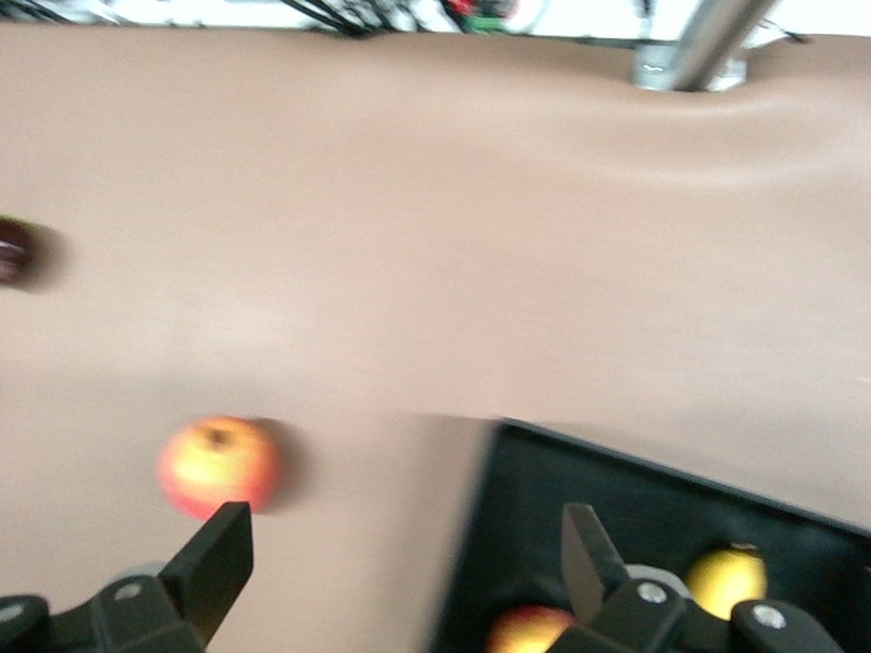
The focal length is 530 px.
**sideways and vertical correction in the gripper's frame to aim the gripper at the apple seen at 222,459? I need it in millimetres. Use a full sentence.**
The alignment correction needed for the apple seen at 222,459 in the gripper frame is 145 mm to the left and 46 mm down.

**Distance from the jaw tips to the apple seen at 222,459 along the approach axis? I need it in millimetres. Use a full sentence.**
Along the tool axis, the apple seen at 222,459 sits beyond the tool tip by 206 mm.

